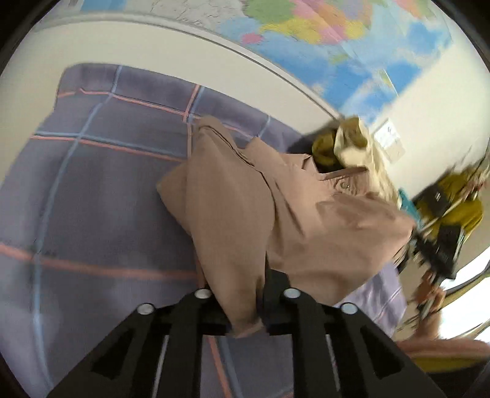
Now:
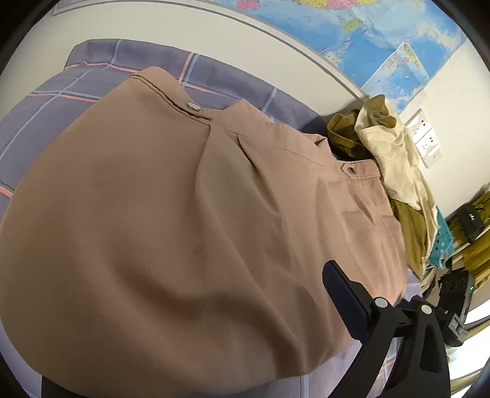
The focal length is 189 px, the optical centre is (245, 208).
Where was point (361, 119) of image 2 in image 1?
[339, 140]
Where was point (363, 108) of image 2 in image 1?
[340, 128]
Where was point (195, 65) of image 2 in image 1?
[201, 98]
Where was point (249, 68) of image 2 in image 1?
[247, 99]
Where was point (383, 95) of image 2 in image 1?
[357, 118]
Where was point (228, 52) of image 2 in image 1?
[230, 85]
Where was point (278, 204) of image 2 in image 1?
[303, 229]
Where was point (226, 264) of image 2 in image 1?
[295, 270]
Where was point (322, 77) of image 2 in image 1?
[307, 105]
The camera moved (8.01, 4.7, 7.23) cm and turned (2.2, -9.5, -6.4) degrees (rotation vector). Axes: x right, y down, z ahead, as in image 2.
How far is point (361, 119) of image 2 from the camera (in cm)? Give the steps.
Match in image 1: (339, 140)
Lens distortion: too large to triangulate
Estimated depth ≈ 27.4 cm
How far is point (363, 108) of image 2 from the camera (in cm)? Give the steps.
Match in image 1: (340, 128)
Lens distortion: too large to triangulate
Estimated depth ≈ 28.1 cm
